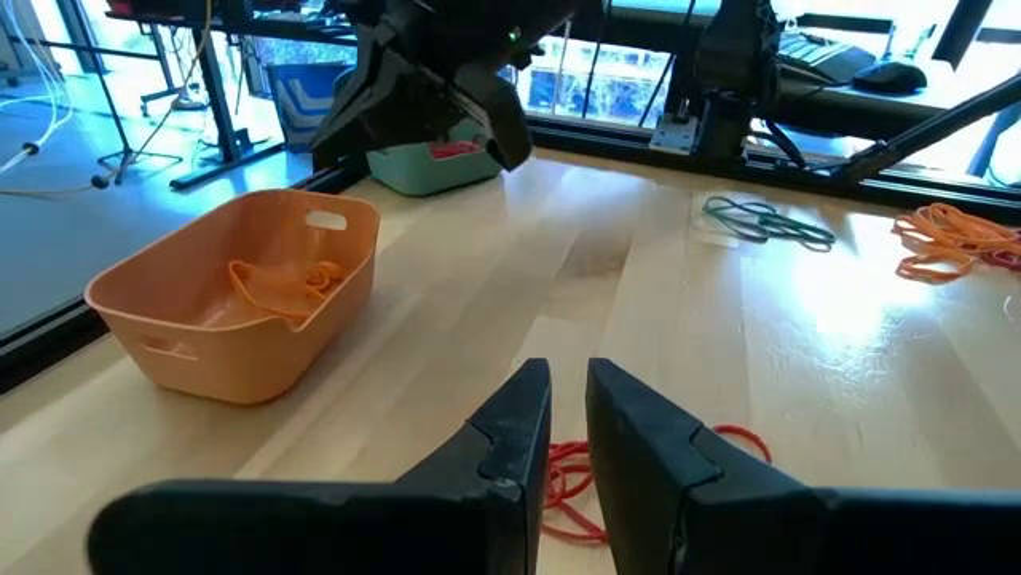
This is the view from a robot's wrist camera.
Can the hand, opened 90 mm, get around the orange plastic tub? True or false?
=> false
